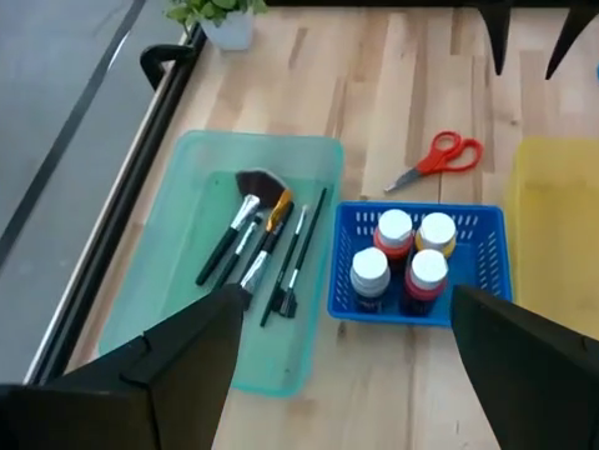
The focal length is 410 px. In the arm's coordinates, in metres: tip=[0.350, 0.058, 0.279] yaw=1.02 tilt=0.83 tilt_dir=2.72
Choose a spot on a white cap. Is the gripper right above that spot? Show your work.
White cap: at (428, 263)
Going straight down, the gripper lands at: (368, 397)
Offset right in the picture ≈ 0.053 m
Offset up in the picture ≈ 0.086 m
Picture right, in the arm's axes = (cos(yaw), sin(yaw)) = (cos(1.02), sin(1.02)) = (0.523, 0.852)
Picture up, in the arm's axes = (-sin(yaw), cos(yaw)) = (-0.852, 0.523)
Move = offset right · picture right + offset up · picture up = 0.053 · (0.523, 0.852) + 0.086 · (-0.852, 0.523) = (-0.046, 0.090) m
New position = tip + move = (0.350, 0.058) + (-0.046, 0.090) = (0.304, 0.148) m
Length of the move = √((-0.046)² + 0.090²) = 0.101 m
Lined up (within 0.02 m)? 0.101 ≥ 0.02, so no
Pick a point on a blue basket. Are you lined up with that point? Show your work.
Blue basket: at (478, 261)
Going straight down, the gripper lands at: (368, 397)
Offset right in the picture ≈ 0.116 m
Offset up in the picture ≈ 0.123 m
Picture right, in the arm's axes = (cos(yaw), sin(yaw)) = (cos(1.02), sin(1.02)) = (0.523, 0.852)
Picture up, in the arm's axes = (-sin(yaw), cos(yaw)) = (-0.852, 0.523)
Move = offset right · picture right + offset up · picture up = 0.116 · (0.523, 0.852) + 0.123 · (-0.852, 0.523) = (-0.044, 0.163) m
New position = tip + move = (0.350, 0.058) + (-0.044, 0.163) = (0.306, 0.221) m
Length of the move = √((-0.044)² + 0.163²) = 0.169 m
Lined up (within 0.02 m)? 0.169 ≥ 0.02, so no
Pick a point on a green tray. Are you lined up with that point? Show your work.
Green tray: at (199, 199)
Going straight down, the gripper lands at: (368, 397)
Offset right in the picture ≈ -0.190 m
Offset up in the picture ≈ 0.223 m
Picture right, in the arm's axes = (cos(yaw), sin(yaw)) = (cos(1.02), sin(1.02)) = (0.523, 0.852)
Picture up, in the arm's axes = (-sin(yaw), cos(yaw)) = (-0.852, 0.523)
Move = offset right · picture right + offset up · picture up = -0.190 · (0.523, 0.852) + 0.223 · (-0.852, 0.523) = (-0.289, -0.045) m
New position = tip + move = (0.350, 0.058) + (-0.289, -0.045) = (0.061, 0.013) m
Length of the move = √((-0.289)² + (-0.045)²) = 0.292 m
Lined up (within 0.02 m)? 0.292 ≥ 0.02, so no
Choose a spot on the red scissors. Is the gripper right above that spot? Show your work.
Red scissors: at (434, 164)
Going straight down, the gripper lands at: (368, 397)
Offset right in the picture ≈ 0.090 m
Offset up in the picture ≈ 0.244 m
Picture right, in the arm's axes = (cos(yaw), sin(yaw)) = (cos(1.02), sin(1.02)) = (0.523, 0.852)
Picture up, in the arm's axes = (-sin(yaw), cos(yaw)) = (-0.852, 0.523)
Move = offset right · picture right + offset up · picture up = 0.090 · (0.523, 0.852) + 0.244 · (-0.852, 0.523) = (-0.161, 0.204) m
New position = tip + move = (0.350, 0.058) + (-0.161, 0.204) = (0.189, 0.262) m
Length of the move = √((-0.161)² + 0.204²) = 0.260 m
Lined up (within 0.02 m)? 0.260 ≥ 0.02, so no
